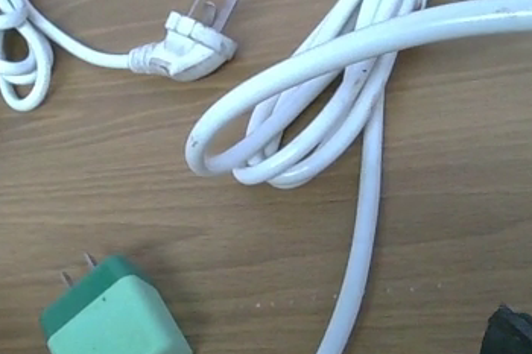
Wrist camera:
Query: Of two statements, 'the green adapter is left of the centre' and 'the green adapter is right of the centre', which is true, the first or the second?
Result: the first
Query: Looking from the bottom of the picture upward, is the white plug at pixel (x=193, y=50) seen earlier than the green adapter?
Result: no
Query: Mirror this picture across its vertical midline: is the green adapter now left or right of centre?
Result: right
